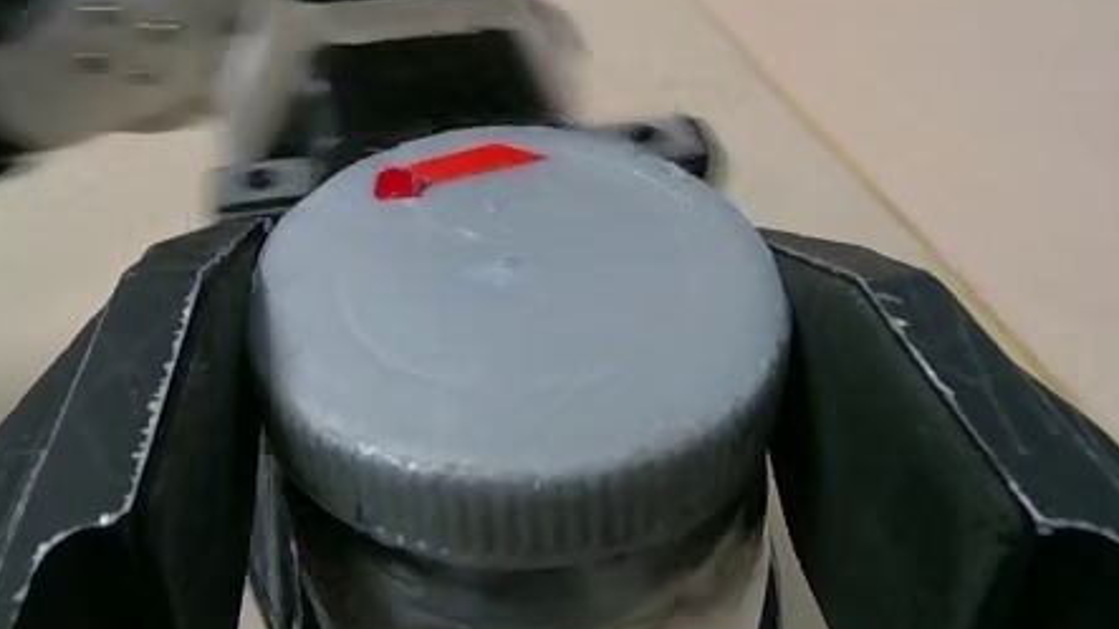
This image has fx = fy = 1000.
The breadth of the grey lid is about 42 millimetres.
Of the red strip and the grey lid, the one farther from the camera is the red strip.
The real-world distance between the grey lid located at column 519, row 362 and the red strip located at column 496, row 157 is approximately 32 millimetres.
